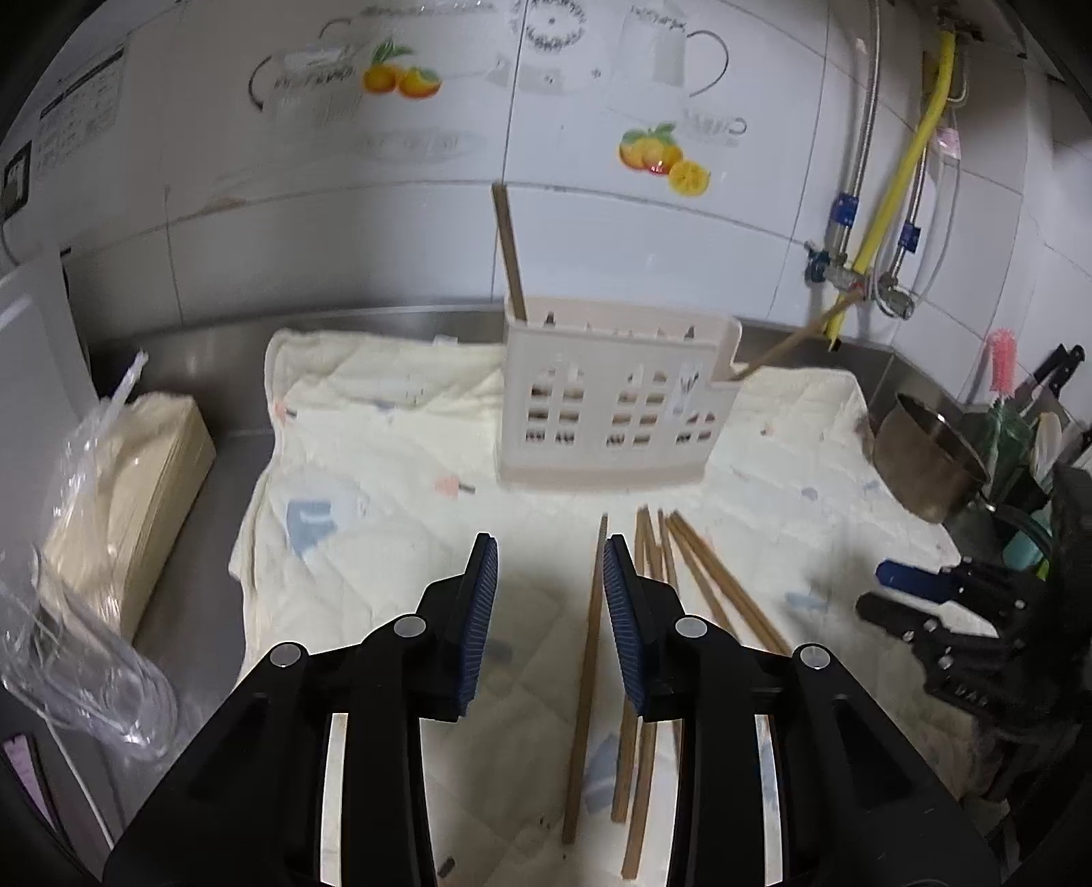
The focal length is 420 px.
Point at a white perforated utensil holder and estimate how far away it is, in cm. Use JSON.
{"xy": [615, 396], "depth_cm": 29.2}
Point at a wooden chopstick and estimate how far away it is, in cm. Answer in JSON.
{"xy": [578, 752], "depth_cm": 18.2}
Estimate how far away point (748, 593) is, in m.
0.278
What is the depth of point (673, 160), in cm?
31.8
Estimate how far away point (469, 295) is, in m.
0.367
